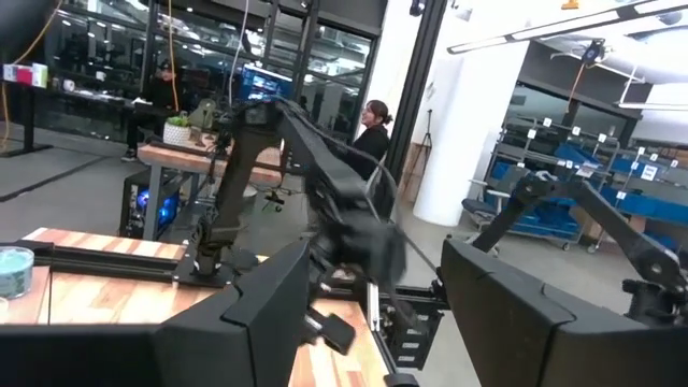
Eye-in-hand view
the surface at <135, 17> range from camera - 349.4 cm
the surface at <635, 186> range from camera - 401.4 cm
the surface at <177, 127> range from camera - 191.1 cm
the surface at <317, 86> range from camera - 378.2 cm
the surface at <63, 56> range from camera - 348.8 cm
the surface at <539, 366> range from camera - 6.2 cm
